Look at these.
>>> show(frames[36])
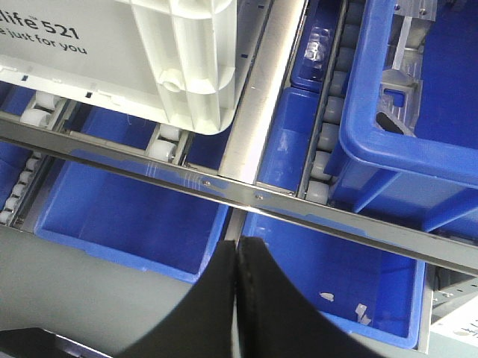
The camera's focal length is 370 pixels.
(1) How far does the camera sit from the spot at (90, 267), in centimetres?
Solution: 109.4 centimeters.
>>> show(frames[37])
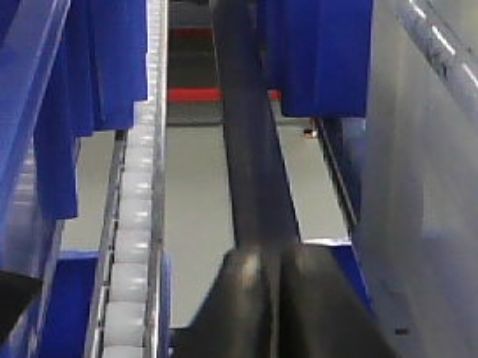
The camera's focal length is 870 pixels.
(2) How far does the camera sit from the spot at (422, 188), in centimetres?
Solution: 39.9 centimeters.
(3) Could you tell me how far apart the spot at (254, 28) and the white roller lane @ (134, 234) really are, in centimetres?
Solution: 31.8 centimeters.
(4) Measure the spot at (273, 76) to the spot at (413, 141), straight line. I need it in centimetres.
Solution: 30.2 centimeters.
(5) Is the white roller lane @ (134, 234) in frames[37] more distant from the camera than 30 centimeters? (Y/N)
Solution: Y.
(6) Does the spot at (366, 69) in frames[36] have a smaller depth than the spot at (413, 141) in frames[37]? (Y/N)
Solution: Y.
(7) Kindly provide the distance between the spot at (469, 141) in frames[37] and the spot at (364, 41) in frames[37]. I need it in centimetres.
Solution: 34.7 centimeters.
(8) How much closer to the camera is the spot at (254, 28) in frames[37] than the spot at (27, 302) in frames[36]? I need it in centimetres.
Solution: 27.0 centimeters.
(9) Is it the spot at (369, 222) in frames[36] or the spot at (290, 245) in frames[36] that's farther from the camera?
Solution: The spot at (290, 245) in frames[36].
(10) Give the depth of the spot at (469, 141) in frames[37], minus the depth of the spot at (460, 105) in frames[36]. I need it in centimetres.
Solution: -10.8 centimeters.
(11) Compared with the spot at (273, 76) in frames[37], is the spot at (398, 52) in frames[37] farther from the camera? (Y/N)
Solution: N.
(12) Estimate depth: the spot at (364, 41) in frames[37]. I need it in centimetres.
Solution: 66.1 centimeters.
